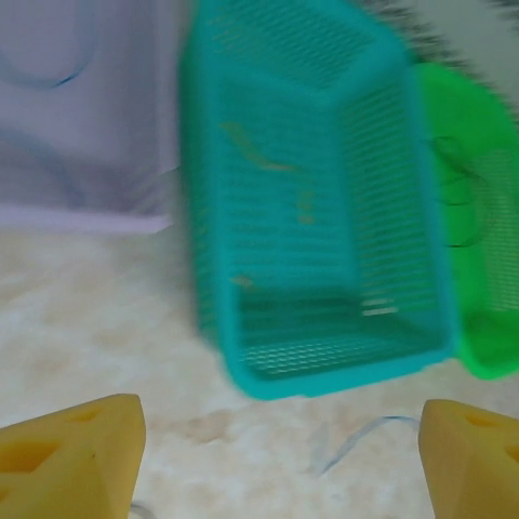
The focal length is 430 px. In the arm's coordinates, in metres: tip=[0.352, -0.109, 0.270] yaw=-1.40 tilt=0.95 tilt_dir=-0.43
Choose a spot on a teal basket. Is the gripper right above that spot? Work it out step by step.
Teal basket: at (323, 283)
Where the gripper would land: (47, 393)
Offset right in the image ≈ 0.250 m
Offset up in the image ≈ 0.112 m
Image right, in the arm's axes = (cos(yaw), sin(yaw)) = (cos(-1.40), sin(-1.40)) = (0.170, -0.985)
Image up, in the arm's axes = (-sin(yaw), cos(yaw)) = (0.985, 0.170)
Move = offset right × image right + offset up × image up = 0.250 × (0.170, -0.985) + 0.112 × (0.985, 0.170) = (0.153, -0.227) m
New position = tip + move = (0.352, -0.109) + (0.153, -0.227) = (0.505, -0.336) m
Distance to move = √(0.153² + (-0.227)²) = 0.274 m
Lined up (within 0.02 m)? 0.274 ≥ 0.02, so no
